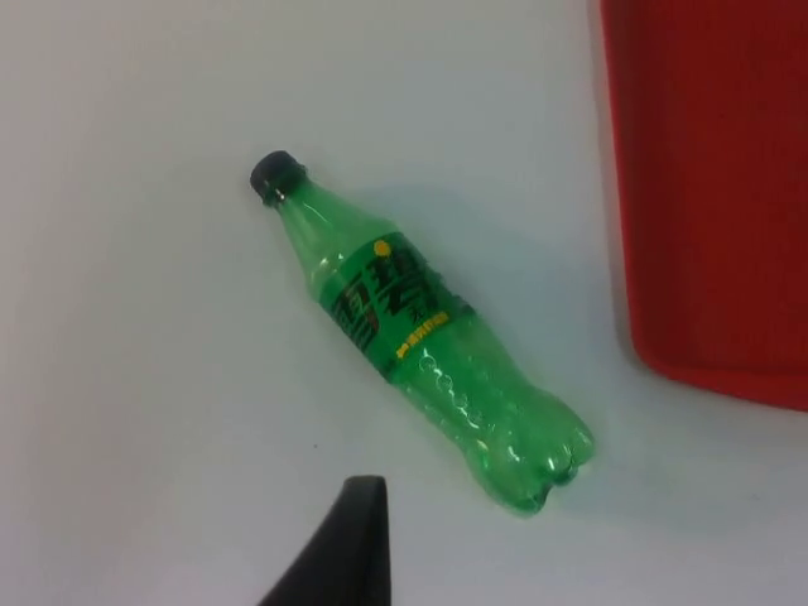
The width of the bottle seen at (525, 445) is 5.5 centimeters.
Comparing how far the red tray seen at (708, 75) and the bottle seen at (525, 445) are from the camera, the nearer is the bottle.
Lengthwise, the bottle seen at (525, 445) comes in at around 24.0 centimeters.
